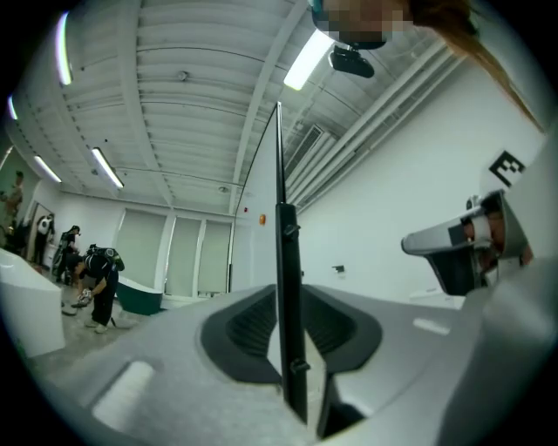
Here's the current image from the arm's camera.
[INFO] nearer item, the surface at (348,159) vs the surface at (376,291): surface at (376,291)
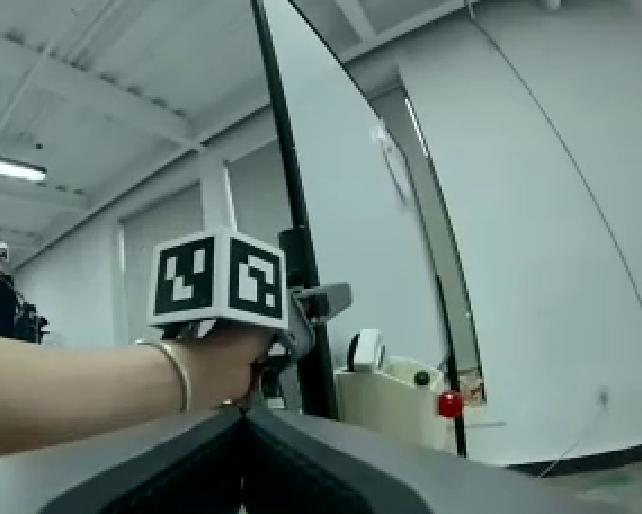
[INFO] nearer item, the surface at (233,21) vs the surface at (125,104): surface at (233,21)
